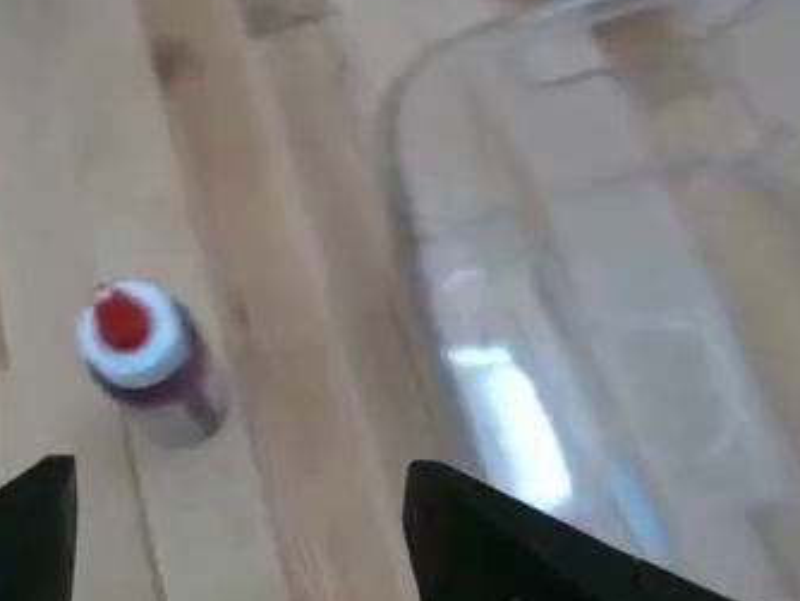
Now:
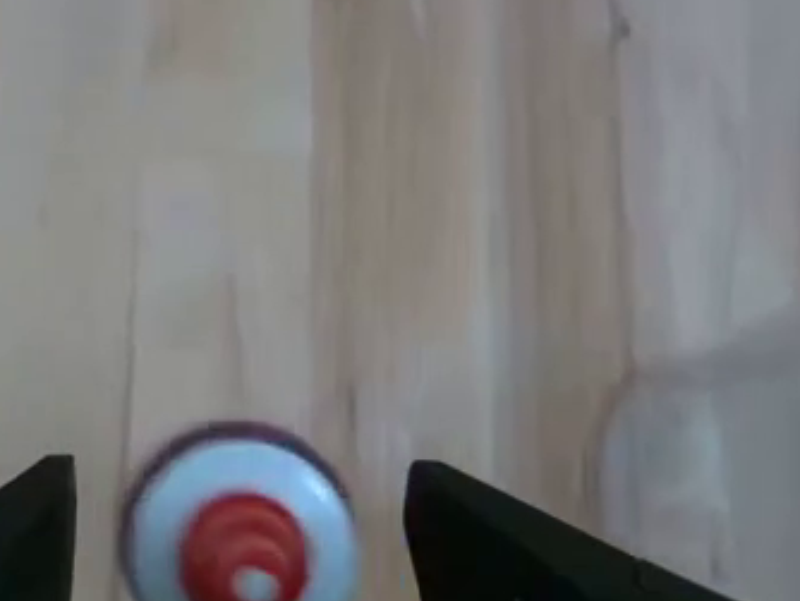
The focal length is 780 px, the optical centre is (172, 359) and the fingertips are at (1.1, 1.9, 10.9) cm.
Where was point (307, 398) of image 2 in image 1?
[216, 321]
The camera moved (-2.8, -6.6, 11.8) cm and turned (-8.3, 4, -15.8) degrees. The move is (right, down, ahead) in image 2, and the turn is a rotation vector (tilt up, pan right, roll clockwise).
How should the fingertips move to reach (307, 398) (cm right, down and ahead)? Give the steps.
Same point in image 1: (216, 321)
Lens distortion: small
Corrected for the turn = (216, 321) rotated by (8.3, -4, 15.8) degrees = (187, 214)
Parallax in y = 214 - 398 = -184 px
Pixels from centre = 214 - 359 = -145 px
Depth = (focal length × move down - pixels from centre × move ahead) / parallax = (780 × (-6.6) - (-145) × 11.8) / (-184) = (-5148 - (-1711)) / (-184) = -3437 / (-184) = 18.7 cm
Right of the camera = (x - centre x) × depth / focal length = (307 - 172) × 18.7 / 780 = 3.2 cm
Down from the camera = (y - centre y) × depth / focal length = (398 - 359) × 18.7 / 780 = 0.9 cm
Offset = (right, down, depth) - fingertips = (3.2, 0.9, 18.7) - (1.1, 1.9, 10.9) = (2.1, -1.0, 7.8) cm
Between the fingers? no
